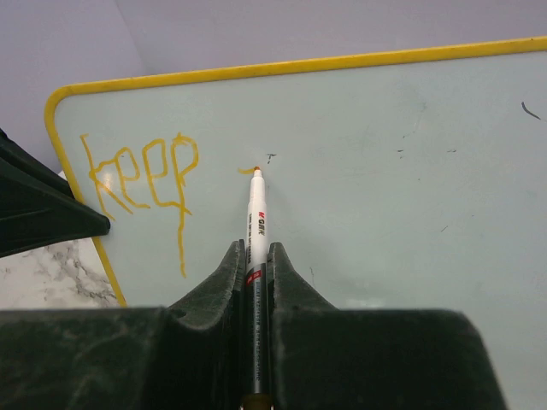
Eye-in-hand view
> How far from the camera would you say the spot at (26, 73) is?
The scene depth at the spot at (26, 73) is 52.6 cm.
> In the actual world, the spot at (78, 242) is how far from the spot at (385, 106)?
A string stretched from the spot at (78, 242) to the spot at (385, 106) would measure 46.3 cm.
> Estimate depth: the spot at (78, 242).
The range from the camera to the spot at (78, 242) is 47.1 cm.
